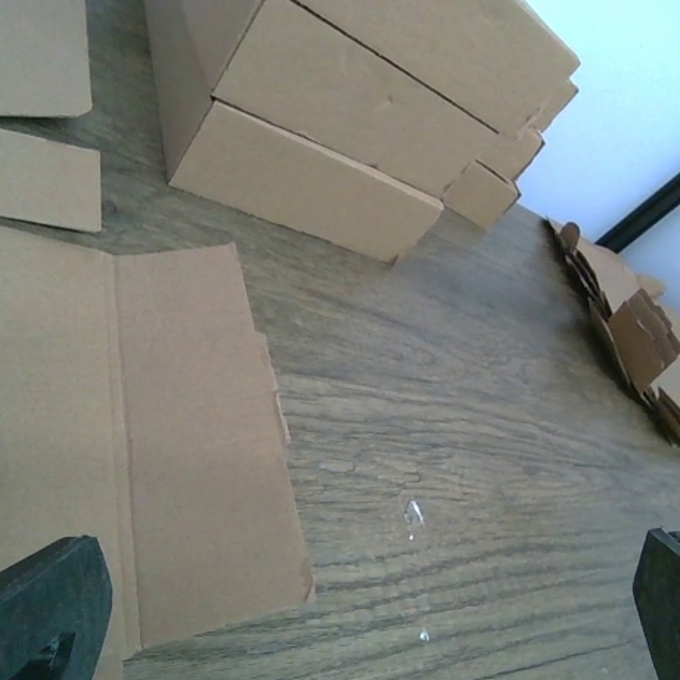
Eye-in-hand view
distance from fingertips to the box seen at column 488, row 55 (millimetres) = 315
